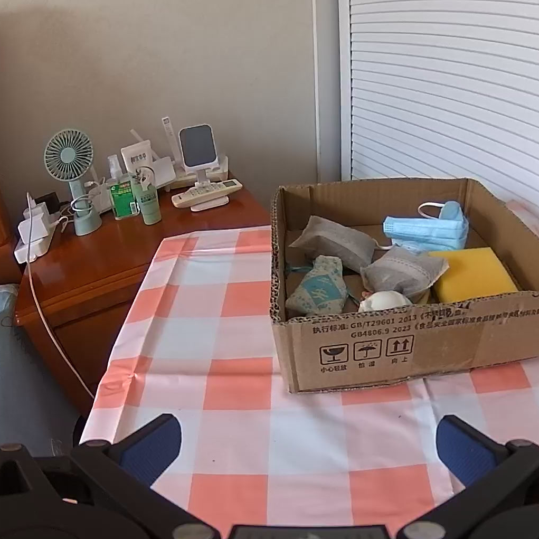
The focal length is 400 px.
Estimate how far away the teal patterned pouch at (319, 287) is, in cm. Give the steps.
Actual size ≈ 4.5 cm
Opposite edges: (303, 277), (344, 305)
Size in the image = √((344 − 303)² + (305 − 277)²) = 50 px
Distance = focal length × actual size ÷ size in the image = 400 × 4.5 ÷ 50 = 36.0 cm
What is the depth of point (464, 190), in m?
0.461
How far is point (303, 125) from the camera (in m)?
0.960
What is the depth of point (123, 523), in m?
0.058
